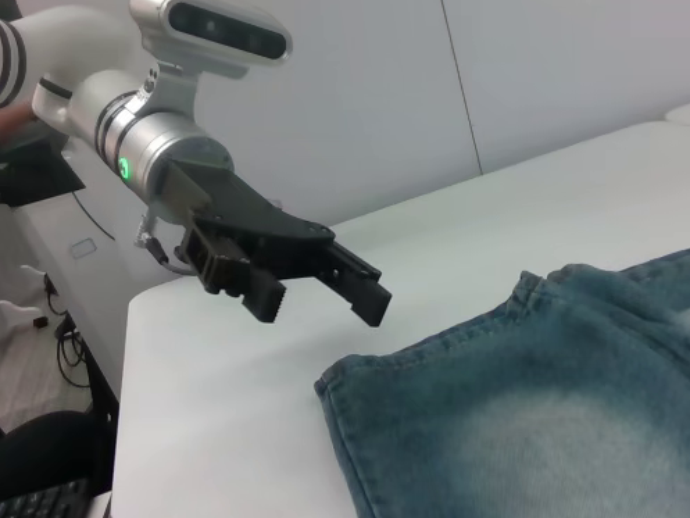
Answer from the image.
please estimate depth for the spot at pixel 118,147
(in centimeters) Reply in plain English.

Close to 54.7 cm.

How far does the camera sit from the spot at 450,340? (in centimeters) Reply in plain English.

55.8 cm.

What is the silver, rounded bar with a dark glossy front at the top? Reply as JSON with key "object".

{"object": "camera"}

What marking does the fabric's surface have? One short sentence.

It has a pale, faded patch.

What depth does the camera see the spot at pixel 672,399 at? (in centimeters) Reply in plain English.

Depth: 42.6 cm.

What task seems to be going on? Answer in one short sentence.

A robot arm seems to be handling a piece of clothing on a table.

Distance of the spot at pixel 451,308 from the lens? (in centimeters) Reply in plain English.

It's 62.2 cm away.

